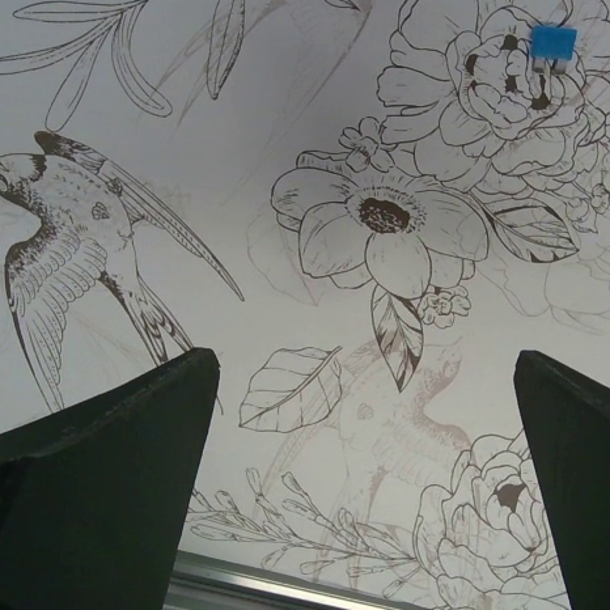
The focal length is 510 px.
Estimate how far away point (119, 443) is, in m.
0.09
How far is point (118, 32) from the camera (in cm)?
21.0
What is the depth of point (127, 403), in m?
0.10
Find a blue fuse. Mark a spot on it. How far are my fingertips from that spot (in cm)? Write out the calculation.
Where the fingertips would meet: pixel (349, 359), depth ≈ 15.0 cm
Blue fuse: pixel (551, 46), depth ≈ 22.2 cm
Forward = object depth − fingertip depth = 22.2 − 15.0 = 7.2 cm
Right of the fingertips ≈ 8.5 cm
Down from the fingertips ≈ -12.8 cm
Distance = √(forward² + right² + down²) = √(7.2² + 8.5² + (-12.8)²) = 17.0 cm
